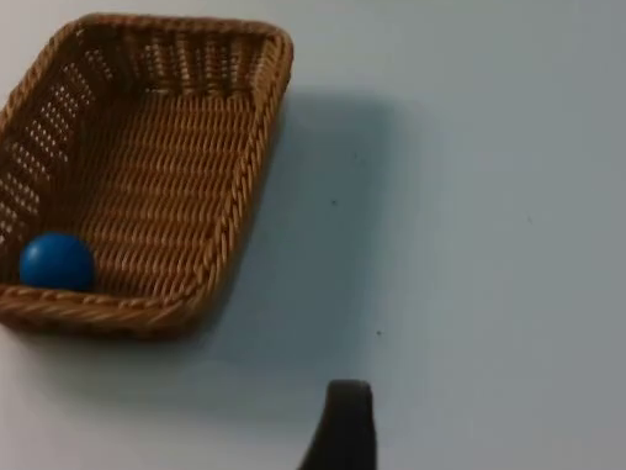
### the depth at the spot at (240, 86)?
24 in

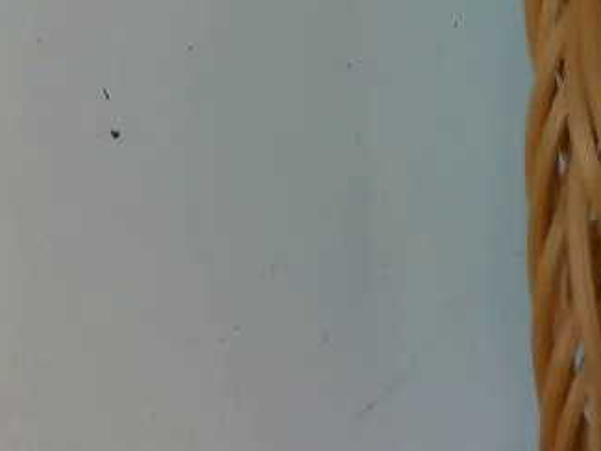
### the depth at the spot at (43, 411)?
11 in

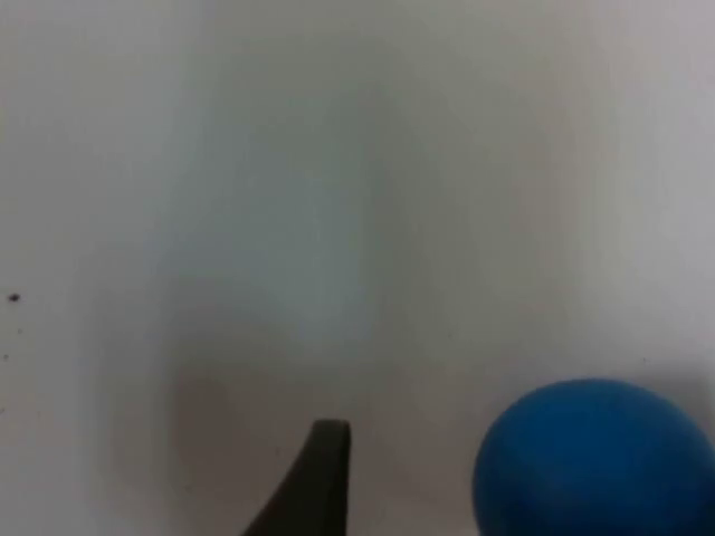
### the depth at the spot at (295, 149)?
6 in

